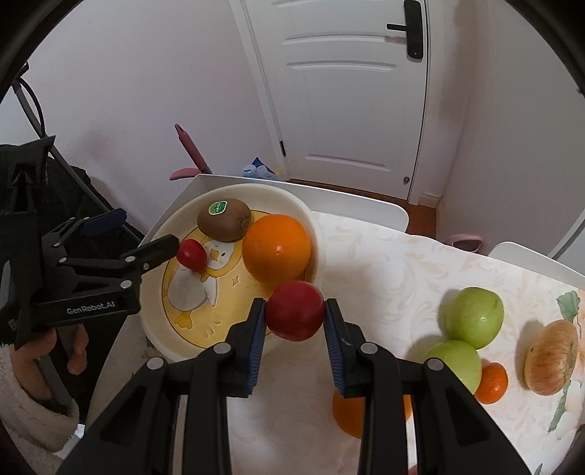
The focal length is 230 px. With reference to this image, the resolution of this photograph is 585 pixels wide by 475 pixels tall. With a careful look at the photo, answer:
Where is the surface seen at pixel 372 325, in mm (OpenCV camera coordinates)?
(65, 63, 170)

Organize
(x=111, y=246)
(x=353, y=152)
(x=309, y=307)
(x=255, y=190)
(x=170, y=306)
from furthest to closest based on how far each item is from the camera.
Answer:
1. (x=353, y=152)
2. (x=111, y=246)
3. (x=255, y=190)
4. (x=170, y=306)
5. (x=309, y=307)

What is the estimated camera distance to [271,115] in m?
1.031

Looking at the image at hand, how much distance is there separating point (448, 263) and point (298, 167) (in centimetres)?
124.4

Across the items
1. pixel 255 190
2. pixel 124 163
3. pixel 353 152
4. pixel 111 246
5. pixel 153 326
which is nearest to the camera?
pixel 153 326

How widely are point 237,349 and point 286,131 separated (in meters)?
1.236

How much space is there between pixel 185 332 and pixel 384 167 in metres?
1.163

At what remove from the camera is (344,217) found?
22.9 centimetres

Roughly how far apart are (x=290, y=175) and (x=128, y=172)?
1.024 metres

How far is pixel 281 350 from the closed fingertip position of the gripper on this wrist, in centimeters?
6.4

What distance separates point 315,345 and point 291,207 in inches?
5.20

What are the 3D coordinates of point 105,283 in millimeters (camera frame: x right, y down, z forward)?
(-108, 20, 94)

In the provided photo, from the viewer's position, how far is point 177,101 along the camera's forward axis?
1.897ft

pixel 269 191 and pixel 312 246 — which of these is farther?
pixel 269 191

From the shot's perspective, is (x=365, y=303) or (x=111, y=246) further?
(x=111, y=246)

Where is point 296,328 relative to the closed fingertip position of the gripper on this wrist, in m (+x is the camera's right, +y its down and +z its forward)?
(0.000, 0.001, -0.029)

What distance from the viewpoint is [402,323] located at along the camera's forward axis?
0.540ft

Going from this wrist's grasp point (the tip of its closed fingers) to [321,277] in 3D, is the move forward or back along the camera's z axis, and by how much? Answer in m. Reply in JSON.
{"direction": "forward", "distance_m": 0.039}

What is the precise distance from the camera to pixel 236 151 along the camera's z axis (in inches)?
37.67

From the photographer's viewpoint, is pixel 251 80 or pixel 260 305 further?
pixel 251 80

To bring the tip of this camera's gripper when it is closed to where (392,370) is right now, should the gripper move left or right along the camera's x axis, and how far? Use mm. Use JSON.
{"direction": "right", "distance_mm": 31}

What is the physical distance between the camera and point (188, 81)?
1.888 ft

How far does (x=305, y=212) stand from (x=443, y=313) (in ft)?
0.517

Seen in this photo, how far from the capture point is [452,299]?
163 mm

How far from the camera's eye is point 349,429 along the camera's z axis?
105 mm

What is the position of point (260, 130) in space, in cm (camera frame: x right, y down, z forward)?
(-17.6, -63.0, 106.6)

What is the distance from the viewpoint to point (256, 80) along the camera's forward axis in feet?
2.845
